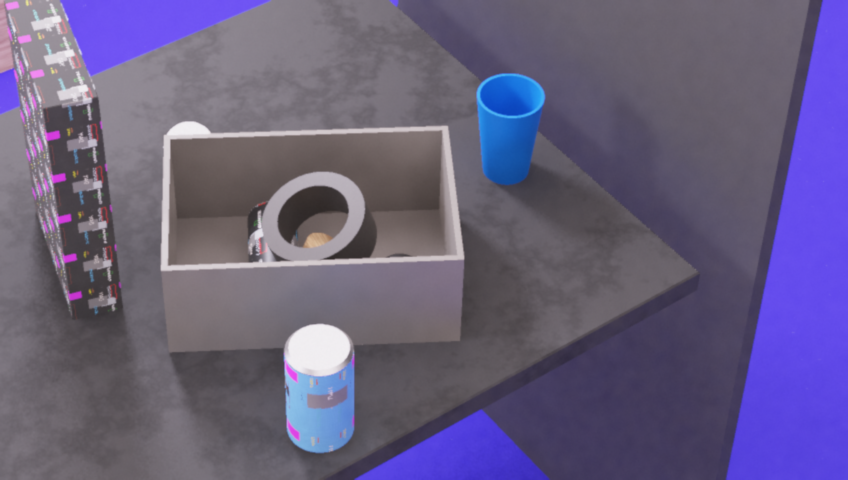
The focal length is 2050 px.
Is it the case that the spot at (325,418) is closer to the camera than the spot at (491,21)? Yes.
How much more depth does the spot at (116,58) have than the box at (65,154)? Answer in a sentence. How much farther the spot at (116,58) is than the box at (65,154) from the camera: 1.55 m.
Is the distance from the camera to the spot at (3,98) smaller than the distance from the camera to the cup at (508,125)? No.
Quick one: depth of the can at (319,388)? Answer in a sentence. Measured from the camera, the can at (319,388) is 1.94 m away.
